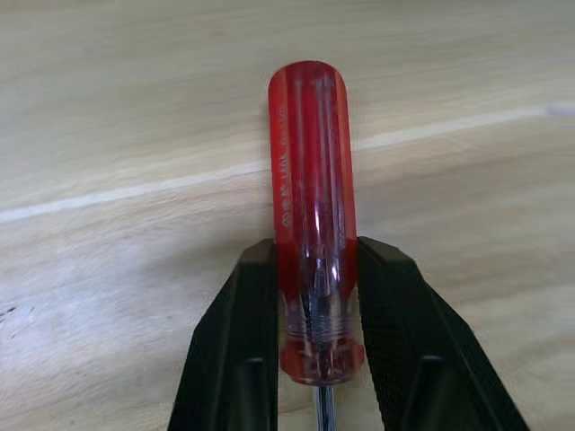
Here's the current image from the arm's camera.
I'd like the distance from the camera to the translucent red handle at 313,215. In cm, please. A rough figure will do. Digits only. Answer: 9
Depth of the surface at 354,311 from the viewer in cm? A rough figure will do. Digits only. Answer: 10
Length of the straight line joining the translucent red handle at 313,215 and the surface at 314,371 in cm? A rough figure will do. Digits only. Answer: 4
